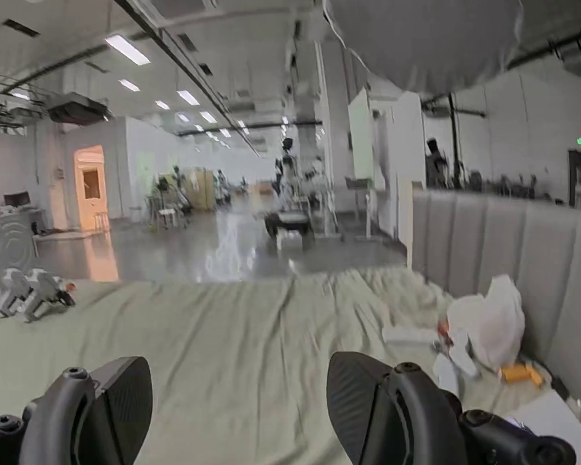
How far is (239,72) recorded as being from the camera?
7.595 m

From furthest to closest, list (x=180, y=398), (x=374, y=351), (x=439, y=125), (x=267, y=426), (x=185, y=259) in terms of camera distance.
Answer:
(x=439, y=125)
(x=185, y=259)
(x=374, y=351)
(x=180, y=398)
(x=267, y=426)

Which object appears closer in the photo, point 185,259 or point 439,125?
point 185,259

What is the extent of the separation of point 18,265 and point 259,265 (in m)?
2.654

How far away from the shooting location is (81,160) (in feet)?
20.047

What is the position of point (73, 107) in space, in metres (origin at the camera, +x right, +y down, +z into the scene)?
(-5.227, -3.178, 5.009)

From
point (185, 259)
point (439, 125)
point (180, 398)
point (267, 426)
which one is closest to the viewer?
point (267, 426)

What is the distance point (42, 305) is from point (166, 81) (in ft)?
25.863

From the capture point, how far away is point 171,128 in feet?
24.140

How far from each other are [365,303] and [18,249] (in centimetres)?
307.7

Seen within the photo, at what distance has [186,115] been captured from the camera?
7.332 meters

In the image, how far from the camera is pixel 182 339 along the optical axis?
69.8 centimetres

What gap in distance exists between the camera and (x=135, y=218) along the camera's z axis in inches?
253.56

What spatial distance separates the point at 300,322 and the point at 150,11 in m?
3.960

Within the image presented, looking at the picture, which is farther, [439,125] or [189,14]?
[439,125]

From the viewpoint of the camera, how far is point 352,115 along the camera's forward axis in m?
4.443

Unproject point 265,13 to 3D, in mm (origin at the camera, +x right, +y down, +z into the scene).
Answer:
(-378, -5213, 5341)

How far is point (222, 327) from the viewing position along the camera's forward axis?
778 mm

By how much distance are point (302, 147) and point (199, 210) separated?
3.345 m

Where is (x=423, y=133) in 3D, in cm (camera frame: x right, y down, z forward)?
(130.7, -93.7, 244.5)

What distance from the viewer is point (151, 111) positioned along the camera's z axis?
700.9cm

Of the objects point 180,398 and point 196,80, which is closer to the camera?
point 180,398

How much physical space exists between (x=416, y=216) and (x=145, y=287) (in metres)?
1.211
